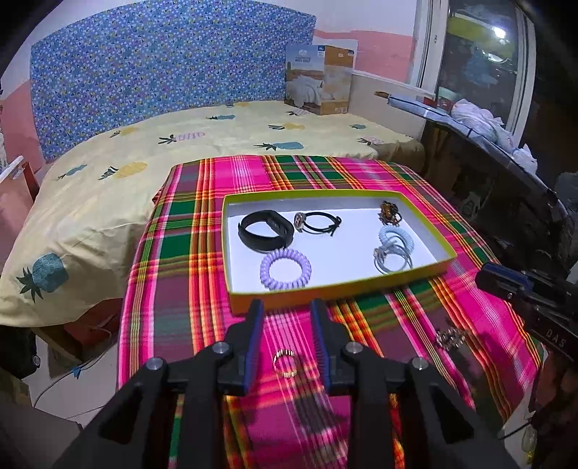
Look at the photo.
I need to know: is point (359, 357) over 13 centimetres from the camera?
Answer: No.
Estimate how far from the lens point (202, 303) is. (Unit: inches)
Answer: 7.5 inches.
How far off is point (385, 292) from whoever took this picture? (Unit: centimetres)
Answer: 22.1 centimetres.
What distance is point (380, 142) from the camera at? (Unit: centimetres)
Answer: 93.1 centimetres.
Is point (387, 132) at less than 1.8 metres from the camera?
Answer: Yes.
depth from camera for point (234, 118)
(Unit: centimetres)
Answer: 101.1 centimetres.
